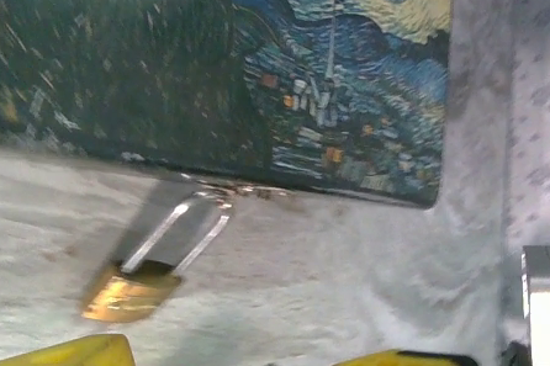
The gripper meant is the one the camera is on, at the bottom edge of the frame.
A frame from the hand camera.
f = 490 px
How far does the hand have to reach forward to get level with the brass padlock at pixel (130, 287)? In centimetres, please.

Only counting the approach direction, the brass padlock at pixel (130, 287) is forward of the fingertip plane by 7.3 cm.

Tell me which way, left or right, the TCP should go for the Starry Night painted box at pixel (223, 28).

With the gripper as reference, the Starry Night painted box at pixel (223, 28) sits to the left.

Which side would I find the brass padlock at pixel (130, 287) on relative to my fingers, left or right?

Relative to my fingers, the brass padlock at pixel (130, 287) is on my left.

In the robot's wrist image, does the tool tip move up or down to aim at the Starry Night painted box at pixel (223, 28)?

In the wrist camera image, pointing straight at the Starry Night painted box at pixel (223, 28) requires the gripper to move up.

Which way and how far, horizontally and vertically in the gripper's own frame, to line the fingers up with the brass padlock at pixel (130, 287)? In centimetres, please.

In gripper coordinates, pointing the fingers straight at the brass padlock at pixel (130, 287) calls for a shift of 8.0 cm left and 4.2 cm down.

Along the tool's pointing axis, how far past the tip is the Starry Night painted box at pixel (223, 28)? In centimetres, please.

Along the gripper's pointing direction, the Starry Night painted box at pixel (223, 28) lies ahead of the fingertips by 7.0 cm.

